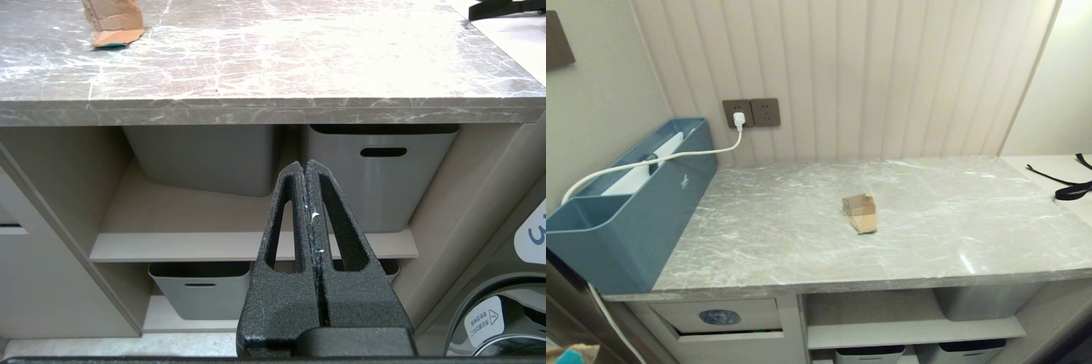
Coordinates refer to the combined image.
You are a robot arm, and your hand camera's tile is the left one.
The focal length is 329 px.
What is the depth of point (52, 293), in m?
0.774
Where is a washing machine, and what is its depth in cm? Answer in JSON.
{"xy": [534, 283], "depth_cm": 41.6}
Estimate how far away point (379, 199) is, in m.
0.652
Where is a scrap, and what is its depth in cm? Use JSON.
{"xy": [113, 23], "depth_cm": 49.5}
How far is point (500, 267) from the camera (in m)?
0.493
